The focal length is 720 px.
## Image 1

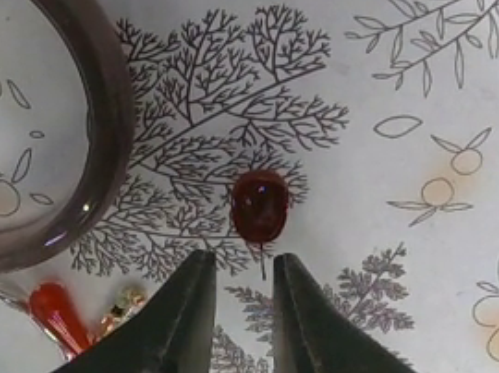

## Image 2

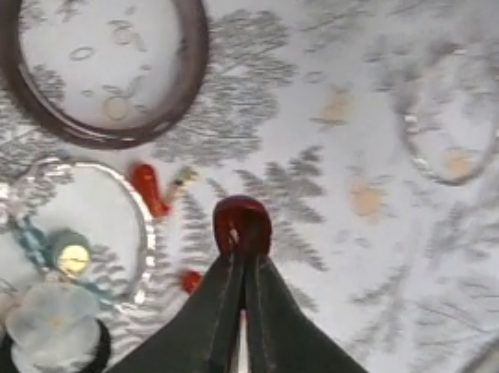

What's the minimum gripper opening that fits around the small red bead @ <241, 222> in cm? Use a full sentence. The small red bead @ <241, 222> measures 1.1 centimetres across.
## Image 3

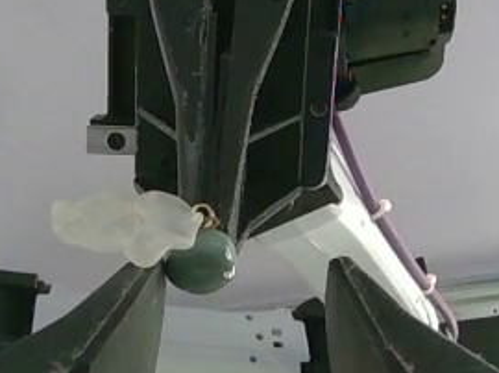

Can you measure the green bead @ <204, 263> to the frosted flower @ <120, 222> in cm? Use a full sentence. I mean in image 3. The estimated distance from the frosted flower @ <120, 222> to the green bead @ <204, 263> is 1.9 centimetres.
